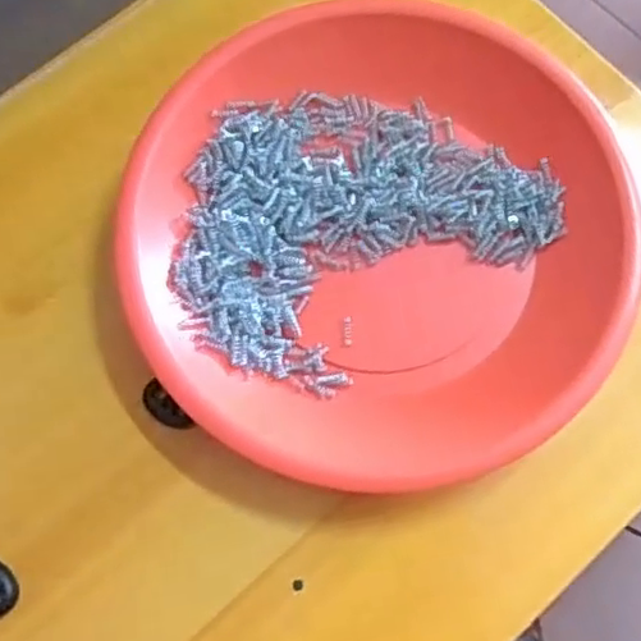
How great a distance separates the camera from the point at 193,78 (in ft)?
1.02

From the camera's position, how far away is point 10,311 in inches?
12.73

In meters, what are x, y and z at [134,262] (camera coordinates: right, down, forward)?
(-0.069, -0.022, 0.297)

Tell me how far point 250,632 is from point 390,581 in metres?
0.05

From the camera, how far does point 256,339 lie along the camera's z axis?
30.0 centimetres

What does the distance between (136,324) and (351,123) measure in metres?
0.12

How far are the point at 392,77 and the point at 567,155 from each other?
82mm

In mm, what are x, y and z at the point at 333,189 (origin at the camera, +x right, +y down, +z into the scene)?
(5, -53, 316)

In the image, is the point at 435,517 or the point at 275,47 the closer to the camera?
the point at 435,517

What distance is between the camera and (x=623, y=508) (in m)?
0.29

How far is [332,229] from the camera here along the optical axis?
31.4 cm

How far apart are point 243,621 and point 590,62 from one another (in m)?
0.27

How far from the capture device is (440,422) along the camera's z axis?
0.28 meters

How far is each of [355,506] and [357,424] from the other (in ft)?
0.10

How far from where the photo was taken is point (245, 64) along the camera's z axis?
31.7 cm

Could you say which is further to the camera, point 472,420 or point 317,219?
point 317,219

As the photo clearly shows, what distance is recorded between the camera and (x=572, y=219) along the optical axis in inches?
11.96

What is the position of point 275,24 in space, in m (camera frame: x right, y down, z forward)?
(-0.018, -0.120, 0.313)

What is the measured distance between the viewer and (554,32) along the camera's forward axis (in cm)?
34.0

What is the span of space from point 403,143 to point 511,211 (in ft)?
0.17
